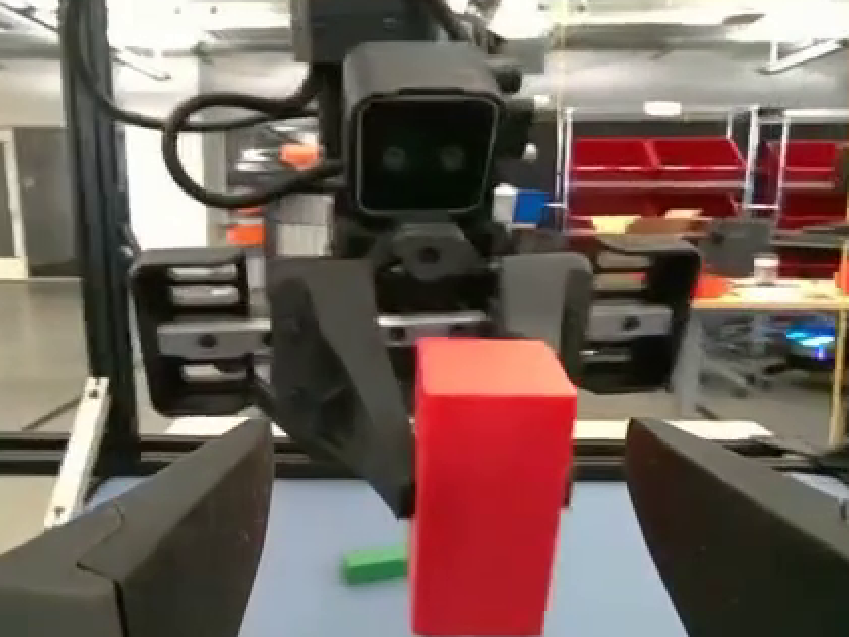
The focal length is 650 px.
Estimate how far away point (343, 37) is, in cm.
24.1
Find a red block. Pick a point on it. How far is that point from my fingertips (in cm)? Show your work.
Where the fingertips would meet: at (448, 442), depth ≈ 10.9 cm
Red block: at (489, 478), depth ≈ 13.2 cm
Ahead = object depth - fingertip depth = 13.2 - 10.9 = 2.3 cm
Right of the fingertips ≈ 1.0 cm
Down from the fingertips ≈ 1.1 cm
Straight-line distance = √(ahead² + right² + down²) = √(2.3² + 1.0² + 1.1²) = 2.7 cm
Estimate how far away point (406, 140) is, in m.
0.206
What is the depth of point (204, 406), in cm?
22.4
